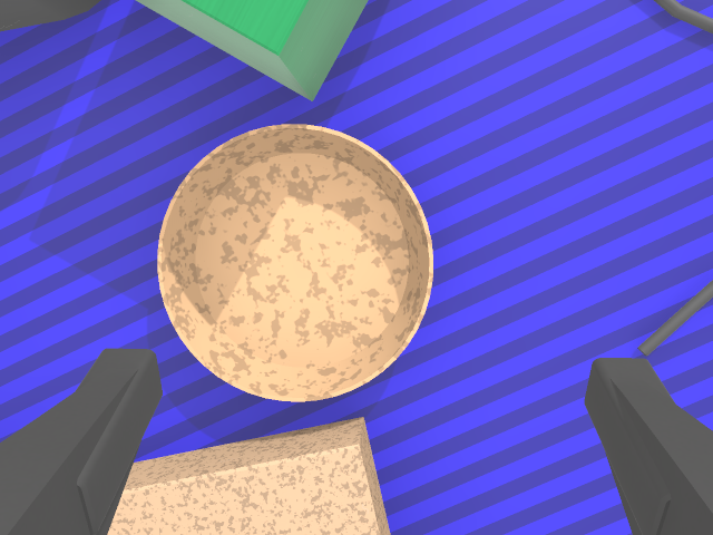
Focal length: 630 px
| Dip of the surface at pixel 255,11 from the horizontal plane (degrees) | 0° |
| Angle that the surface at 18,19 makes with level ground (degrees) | 90° |
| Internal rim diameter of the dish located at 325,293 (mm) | 76 millimetres |
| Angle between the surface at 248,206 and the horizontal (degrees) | 0° |
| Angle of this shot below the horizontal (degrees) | 84° |
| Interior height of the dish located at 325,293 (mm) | 14 millimetres |
